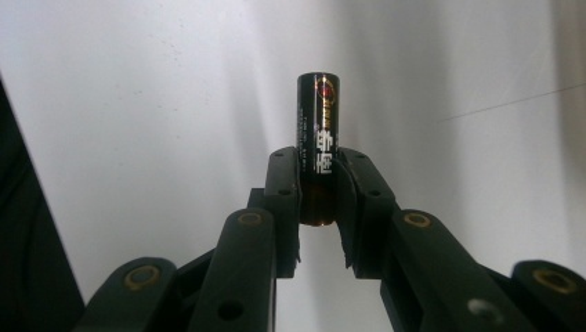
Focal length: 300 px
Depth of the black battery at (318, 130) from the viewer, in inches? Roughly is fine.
approximately 3 in
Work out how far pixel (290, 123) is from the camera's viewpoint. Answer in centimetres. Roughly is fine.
approximately 16 cm
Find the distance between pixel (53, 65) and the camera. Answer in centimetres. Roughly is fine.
approximately 15 cm
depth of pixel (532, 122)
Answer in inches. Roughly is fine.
approximately 7 in
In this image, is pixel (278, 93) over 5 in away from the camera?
yep
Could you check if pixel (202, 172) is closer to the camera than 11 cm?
nope
